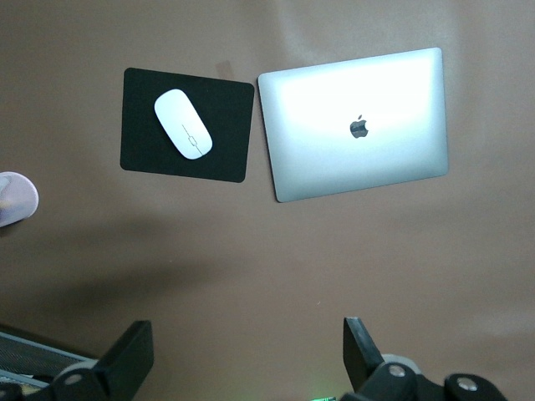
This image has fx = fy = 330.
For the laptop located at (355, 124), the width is 0.209 metres.
